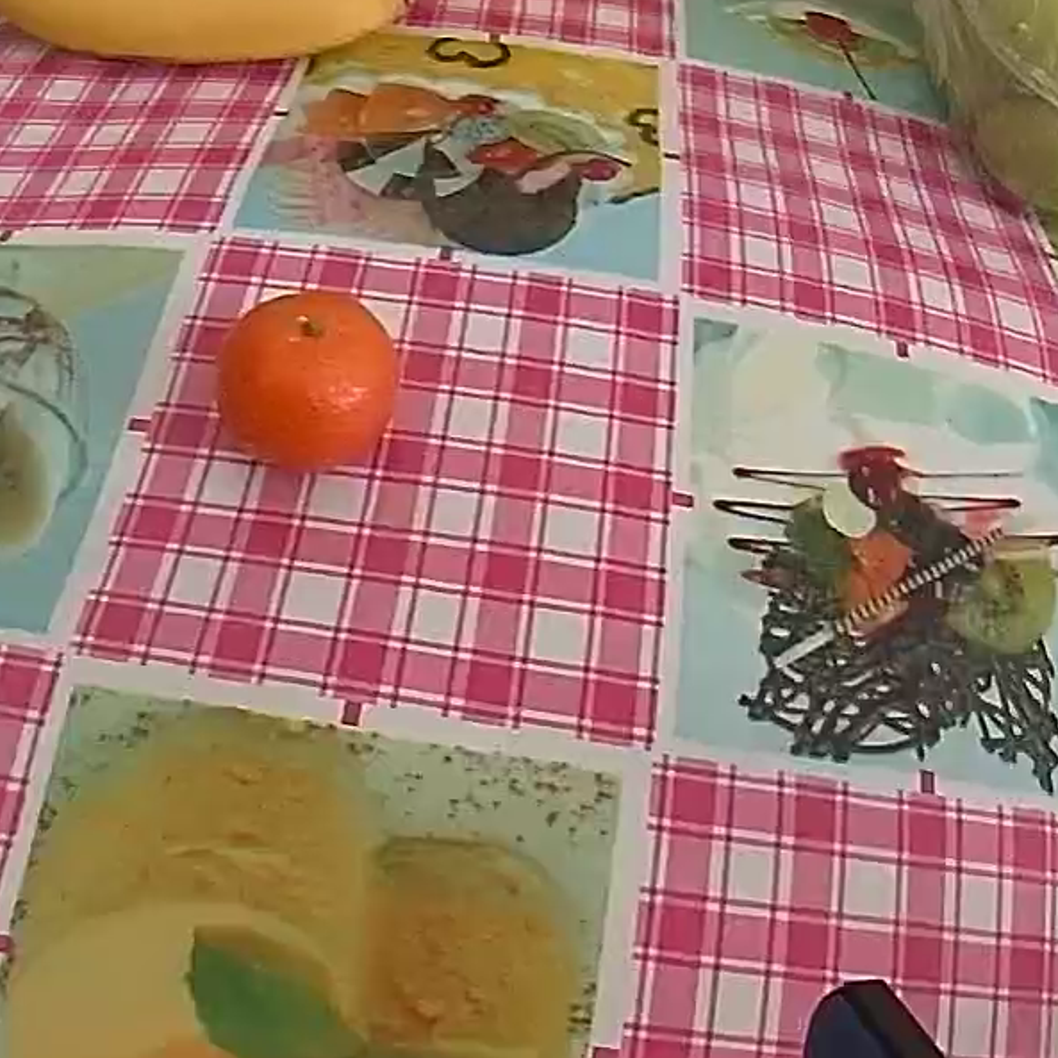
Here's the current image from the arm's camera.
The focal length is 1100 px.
The tangerine near x=307, y=373 — depth, in mm? A rough figure will do. Number only.

218

What's the tangerine near x=307, y=373's width, in mm? A rough figure will do. Number only.

38

